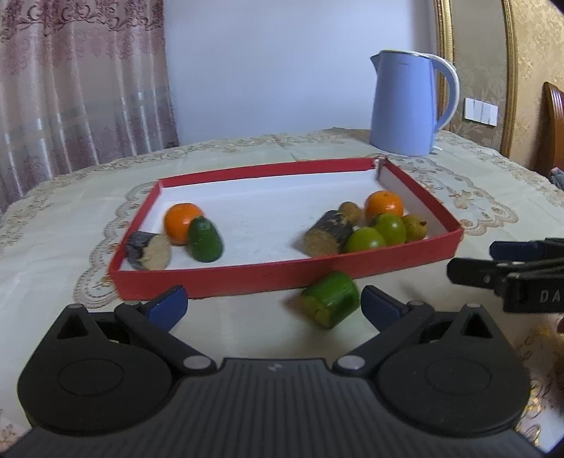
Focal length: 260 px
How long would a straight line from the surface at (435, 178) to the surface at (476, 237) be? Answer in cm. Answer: About 16.9 cm, straight-line.
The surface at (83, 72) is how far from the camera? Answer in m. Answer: About 0.630 m from the camera.
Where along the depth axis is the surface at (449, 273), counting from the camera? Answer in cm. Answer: Looks like 15.0 cm.
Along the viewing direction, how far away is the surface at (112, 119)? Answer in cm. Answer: It's about 83.4 cm away.
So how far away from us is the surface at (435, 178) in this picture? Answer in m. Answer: It's about 0.379 m away.
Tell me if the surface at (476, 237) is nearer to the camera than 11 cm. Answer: no
